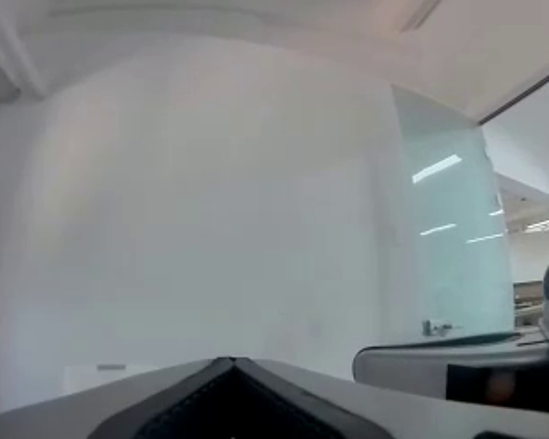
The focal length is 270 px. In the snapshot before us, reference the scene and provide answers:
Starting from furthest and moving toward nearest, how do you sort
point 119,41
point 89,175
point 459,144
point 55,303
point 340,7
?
point 340,7 → point 459,144 → point 119,41 → point 89,175 → point 55,303

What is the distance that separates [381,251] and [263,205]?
60.4cm

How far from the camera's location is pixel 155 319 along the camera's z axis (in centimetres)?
91.0

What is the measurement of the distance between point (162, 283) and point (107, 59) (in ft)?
3.90

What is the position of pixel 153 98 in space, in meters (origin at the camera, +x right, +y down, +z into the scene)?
(-0.557, -0.583, 1.127)

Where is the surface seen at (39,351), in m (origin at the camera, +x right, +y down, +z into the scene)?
(-0.893, 0.522, 0.737)

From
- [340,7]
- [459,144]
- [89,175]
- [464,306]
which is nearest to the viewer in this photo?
[89,175]

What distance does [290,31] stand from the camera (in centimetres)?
168.8

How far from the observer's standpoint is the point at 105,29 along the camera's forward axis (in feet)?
3.87

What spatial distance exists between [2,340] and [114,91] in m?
1.24

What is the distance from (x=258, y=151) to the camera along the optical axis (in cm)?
120.3

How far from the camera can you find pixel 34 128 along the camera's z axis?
92.5cm

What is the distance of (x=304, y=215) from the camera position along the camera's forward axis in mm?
1188

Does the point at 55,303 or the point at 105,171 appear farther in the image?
the point at 105,171

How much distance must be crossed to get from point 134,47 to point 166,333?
1437mm

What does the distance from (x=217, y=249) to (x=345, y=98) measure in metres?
1.09

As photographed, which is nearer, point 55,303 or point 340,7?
point 55,303

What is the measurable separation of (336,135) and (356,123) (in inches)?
6.55

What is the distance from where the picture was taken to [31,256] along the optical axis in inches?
31.93

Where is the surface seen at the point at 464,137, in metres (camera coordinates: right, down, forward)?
(1.293, -0.544, 1.639)

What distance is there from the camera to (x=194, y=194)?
3.514ft

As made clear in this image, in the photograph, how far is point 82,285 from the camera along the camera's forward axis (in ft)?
2.81
